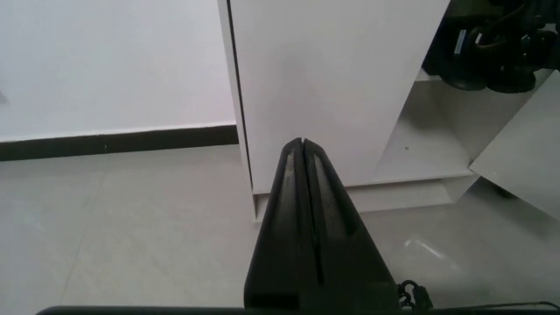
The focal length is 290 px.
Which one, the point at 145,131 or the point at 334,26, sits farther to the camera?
the point at 145,131

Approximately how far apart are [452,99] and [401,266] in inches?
17.02

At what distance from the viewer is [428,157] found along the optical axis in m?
0.658

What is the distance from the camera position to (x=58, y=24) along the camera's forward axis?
22.17 inches

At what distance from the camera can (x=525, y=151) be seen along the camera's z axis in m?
0.533

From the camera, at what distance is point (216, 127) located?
31.21 inches

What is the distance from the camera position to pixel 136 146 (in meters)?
0.808

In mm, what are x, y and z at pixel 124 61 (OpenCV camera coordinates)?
(-344, -225, 634)

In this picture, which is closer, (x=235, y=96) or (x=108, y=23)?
(x=235, y=96)

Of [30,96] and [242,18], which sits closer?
[242,18]

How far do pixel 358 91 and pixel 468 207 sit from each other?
565 millimetres

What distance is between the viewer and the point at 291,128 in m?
0.454

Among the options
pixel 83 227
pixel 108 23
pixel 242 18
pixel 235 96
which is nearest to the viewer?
pixel 242 18

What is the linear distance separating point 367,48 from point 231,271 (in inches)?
21.05

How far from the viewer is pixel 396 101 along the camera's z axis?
0.432m

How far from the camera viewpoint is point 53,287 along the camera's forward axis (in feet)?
2.034

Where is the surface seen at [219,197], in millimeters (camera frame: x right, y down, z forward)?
(-153, 95, 748)

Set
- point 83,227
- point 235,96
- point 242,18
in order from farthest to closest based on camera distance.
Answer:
point 83,227, point 235,96, point 242,18

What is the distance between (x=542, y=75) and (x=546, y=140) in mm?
117

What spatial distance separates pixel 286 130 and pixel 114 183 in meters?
0.564

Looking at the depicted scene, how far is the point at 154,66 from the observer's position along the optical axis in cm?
65.0

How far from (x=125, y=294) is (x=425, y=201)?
0.756 m

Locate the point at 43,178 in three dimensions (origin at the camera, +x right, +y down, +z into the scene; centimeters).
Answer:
(-64.5, 4.9, 77.2)
